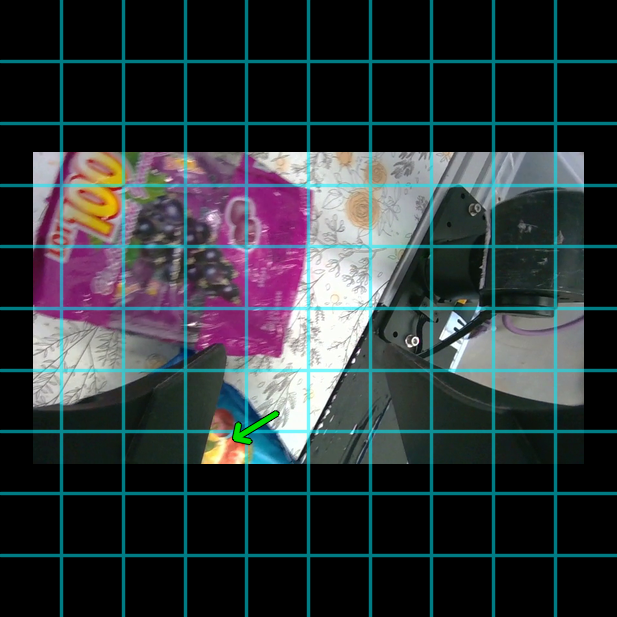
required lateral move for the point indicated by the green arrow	left
